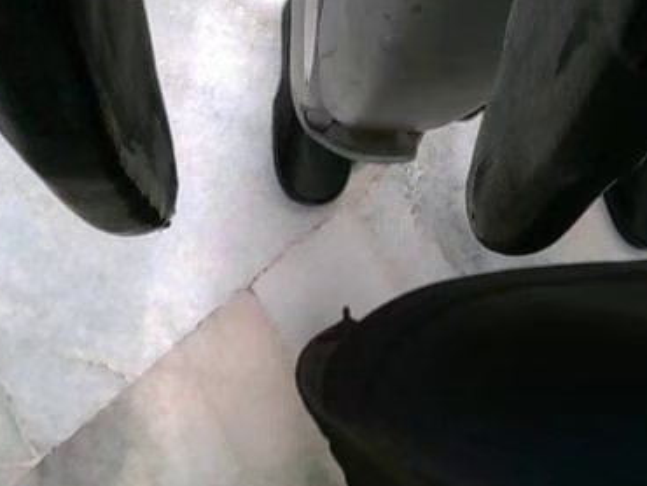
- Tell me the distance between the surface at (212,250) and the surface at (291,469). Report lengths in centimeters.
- 20.5 cm
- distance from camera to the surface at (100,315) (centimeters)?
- 60.0 cm
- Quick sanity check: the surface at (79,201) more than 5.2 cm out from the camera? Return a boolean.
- true
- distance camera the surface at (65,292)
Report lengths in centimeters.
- 59.8 cm
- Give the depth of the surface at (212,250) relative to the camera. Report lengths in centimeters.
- 61.8 cm
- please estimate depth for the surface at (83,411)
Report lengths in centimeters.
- 59.0 cm
